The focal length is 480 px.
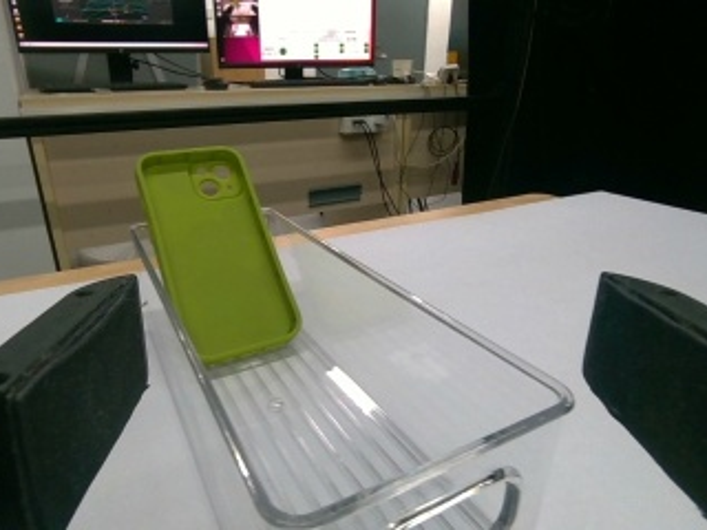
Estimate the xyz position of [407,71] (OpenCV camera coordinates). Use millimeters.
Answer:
(229, -833, 2078)

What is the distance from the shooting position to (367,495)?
11.0cm

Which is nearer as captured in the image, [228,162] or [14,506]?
[14,506]

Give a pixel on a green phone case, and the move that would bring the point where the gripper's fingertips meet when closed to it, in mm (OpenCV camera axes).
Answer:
(217,255), offset (-90, -13, 193)

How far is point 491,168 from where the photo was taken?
164.0cm

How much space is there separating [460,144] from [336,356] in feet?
5.802

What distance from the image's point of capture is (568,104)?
155.3 cm

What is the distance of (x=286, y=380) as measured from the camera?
0.267m

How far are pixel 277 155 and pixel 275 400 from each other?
54.94 inches

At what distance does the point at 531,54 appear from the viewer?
1.486 metres

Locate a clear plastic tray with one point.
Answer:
(462, 365)

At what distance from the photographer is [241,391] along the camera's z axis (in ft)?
0.840

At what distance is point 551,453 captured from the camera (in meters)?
0.146

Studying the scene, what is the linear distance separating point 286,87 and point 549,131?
897 millimetres

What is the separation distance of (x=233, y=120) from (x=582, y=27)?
1070 mm

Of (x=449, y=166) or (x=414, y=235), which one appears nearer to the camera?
(x=414, y=235)

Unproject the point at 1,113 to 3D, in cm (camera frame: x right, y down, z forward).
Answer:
(-87.4, -37.7, 110.5)

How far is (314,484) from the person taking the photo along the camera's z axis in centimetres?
20.1

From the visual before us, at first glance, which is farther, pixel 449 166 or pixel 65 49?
pixel 449 166
